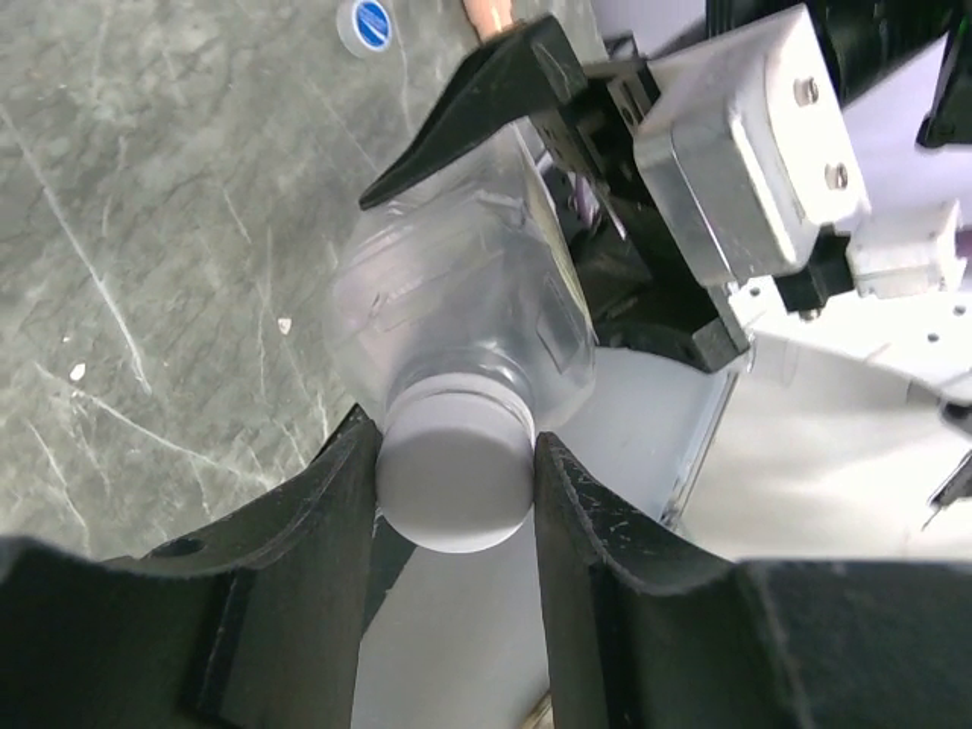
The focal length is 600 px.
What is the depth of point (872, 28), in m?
0.187
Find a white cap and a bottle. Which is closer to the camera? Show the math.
White cap: at (457, 447), depth ≈ 13.4 cm
Bottle: at (460, 334), depth ≈ 16.8 cm
Depths: 13.4 < 16.8
Answer: white cap
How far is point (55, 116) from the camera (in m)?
0.251
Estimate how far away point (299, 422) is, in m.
0.360
